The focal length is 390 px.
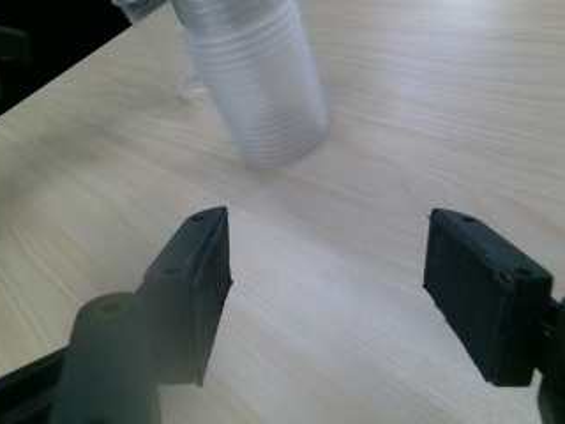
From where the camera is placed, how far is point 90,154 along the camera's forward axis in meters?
0.35

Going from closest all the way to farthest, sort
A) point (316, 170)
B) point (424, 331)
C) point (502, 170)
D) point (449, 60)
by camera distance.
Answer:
point (424, 331)
point (502, 170)
point (316, 170)
point (449, 60)

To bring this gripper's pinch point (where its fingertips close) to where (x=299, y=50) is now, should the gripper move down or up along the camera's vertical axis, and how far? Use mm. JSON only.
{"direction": "up", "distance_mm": 97}

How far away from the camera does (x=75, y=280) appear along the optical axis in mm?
250

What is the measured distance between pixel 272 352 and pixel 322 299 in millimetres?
34

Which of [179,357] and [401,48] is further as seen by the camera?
[401,48]

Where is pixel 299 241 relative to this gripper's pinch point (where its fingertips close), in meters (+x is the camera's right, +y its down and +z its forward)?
(-0.003, 0.010, 0.102)

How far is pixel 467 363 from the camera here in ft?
0.49

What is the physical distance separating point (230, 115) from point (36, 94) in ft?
1.28

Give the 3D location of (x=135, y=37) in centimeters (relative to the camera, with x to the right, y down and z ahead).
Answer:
(-19.6, -23.1, 51.4)

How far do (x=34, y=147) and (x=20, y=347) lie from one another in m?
0.24

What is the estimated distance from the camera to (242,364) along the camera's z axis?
0.585 ft

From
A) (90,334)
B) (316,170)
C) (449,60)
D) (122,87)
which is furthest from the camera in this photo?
(122,87)

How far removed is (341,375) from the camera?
16.2 cm

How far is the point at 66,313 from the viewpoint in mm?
234

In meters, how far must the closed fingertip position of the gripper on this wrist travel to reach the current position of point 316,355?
0.08

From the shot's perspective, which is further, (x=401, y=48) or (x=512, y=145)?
(x=401, y=48)

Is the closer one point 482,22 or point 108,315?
point 108,315

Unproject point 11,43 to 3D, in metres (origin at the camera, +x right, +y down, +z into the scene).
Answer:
(-0.221, -0.137, 0.317)

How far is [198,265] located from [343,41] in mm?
318

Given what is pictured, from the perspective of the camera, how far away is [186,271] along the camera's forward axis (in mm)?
72

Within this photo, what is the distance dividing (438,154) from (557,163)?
5.9cm

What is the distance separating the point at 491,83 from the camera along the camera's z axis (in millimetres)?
246

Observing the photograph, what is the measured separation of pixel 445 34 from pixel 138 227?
0.28 m

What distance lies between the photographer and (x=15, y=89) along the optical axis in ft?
1.73

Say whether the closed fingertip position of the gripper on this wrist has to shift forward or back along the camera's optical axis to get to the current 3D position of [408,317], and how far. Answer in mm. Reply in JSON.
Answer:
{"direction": "forward", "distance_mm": 56}

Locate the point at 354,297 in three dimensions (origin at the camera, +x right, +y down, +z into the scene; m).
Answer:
(0.034, 0.041, 0.182)
